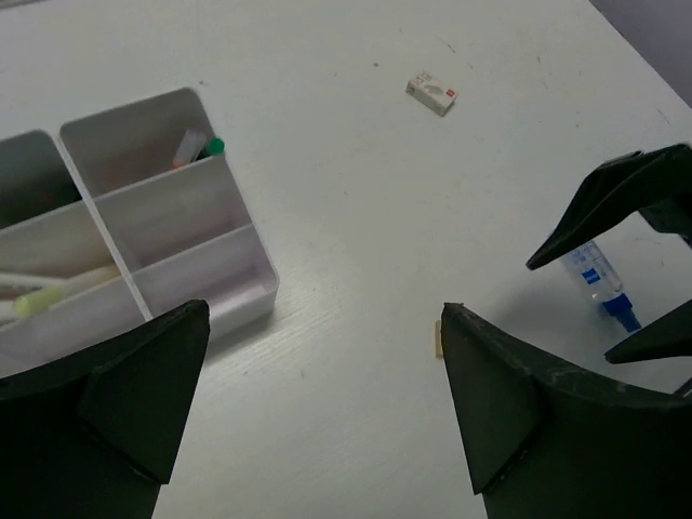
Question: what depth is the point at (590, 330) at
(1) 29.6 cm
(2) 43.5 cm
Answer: 2

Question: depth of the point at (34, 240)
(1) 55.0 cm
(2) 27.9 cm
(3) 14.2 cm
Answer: 2

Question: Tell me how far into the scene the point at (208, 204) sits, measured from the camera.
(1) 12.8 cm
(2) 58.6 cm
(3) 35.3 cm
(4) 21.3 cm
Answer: 3

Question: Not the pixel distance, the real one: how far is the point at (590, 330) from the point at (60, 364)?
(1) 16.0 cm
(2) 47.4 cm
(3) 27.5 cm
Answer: 2

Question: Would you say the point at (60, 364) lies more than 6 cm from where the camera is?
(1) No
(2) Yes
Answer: 2

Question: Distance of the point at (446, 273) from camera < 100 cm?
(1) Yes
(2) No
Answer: 1

